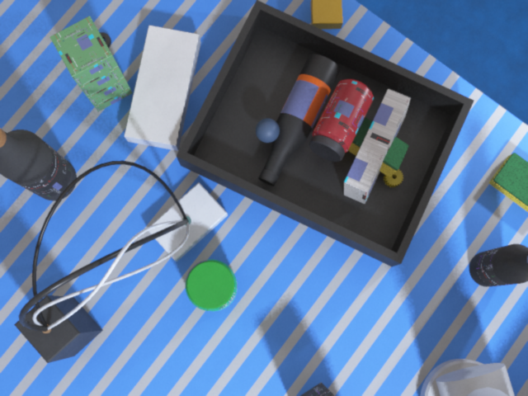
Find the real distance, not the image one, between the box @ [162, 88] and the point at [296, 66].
~23.9 centimeters

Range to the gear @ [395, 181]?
~118.5 centimeters

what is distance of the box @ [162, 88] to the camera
~118.3 centimeters

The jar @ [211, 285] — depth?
~106.8 centimeters

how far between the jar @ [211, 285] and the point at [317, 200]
~25.1 centimeters

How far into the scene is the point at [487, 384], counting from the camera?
~100.8 centimeters

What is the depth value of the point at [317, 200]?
~119.5 centimeters

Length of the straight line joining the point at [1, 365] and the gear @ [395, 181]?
~72.2 centimeters

